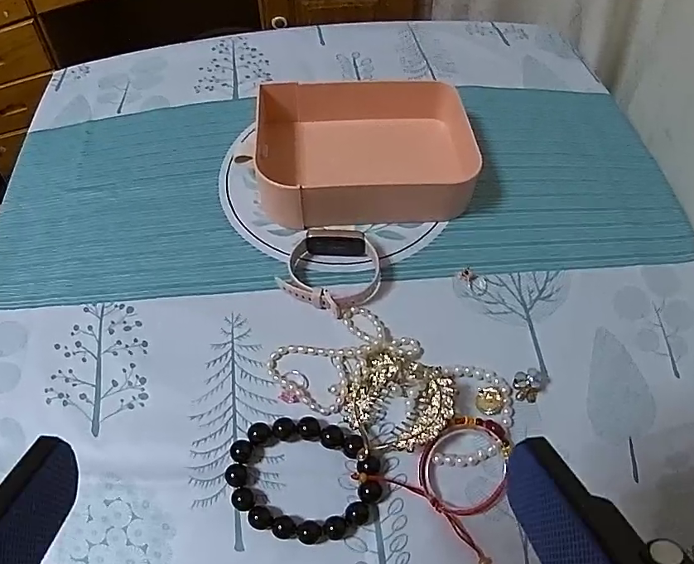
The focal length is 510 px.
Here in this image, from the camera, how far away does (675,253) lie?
392 mm

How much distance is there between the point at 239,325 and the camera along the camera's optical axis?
0.351m

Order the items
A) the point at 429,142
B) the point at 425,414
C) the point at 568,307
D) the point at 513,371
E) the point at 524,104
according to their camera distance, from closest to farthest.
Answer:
the point at 425,414 → the point at 513,371 → the point at 568,307 → the point at 429,142 → the point at 524,104

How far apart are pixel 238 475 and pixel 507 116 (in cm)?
40.7

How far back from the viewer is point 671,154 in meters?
0.428

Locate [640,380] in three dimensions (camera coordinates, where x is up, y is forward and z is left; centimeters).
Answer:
(-7.0, 33.0, -22.1)

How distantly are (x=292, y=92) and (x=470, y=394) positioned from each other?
0.293 meters

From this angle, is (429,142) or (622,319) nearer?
(622,319)

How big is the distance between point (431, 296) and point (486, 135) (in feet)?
0.618

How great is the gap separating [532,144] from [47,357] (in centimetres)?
45.9

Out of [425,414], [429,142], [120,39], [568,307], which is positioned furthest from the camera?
[120,39]

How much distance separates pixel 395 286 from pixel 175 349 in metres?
0.163

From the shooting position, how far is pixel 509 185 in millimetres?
424

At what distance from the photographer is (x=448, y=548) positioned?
27.4 cm

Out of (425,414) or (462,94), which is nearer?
(425,414)

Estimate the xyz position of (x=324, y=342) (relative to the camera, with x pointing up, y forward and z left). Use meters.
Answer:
(-0.041, 0.345, 0.015)

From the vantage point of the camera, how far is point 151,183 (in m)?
0.423

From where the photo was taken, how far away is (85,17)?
996 millimetres

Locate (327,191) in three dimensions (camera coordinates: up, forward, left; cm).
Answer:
(6.5, 36.2, 1.3)

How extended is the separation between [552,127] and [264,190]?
0.299 metres

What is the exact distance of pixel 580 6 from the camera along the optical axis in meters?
0.540

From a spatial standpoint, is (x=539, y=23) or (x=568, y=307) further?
(x=539, y=23)

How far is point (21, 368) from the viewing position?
0.326m
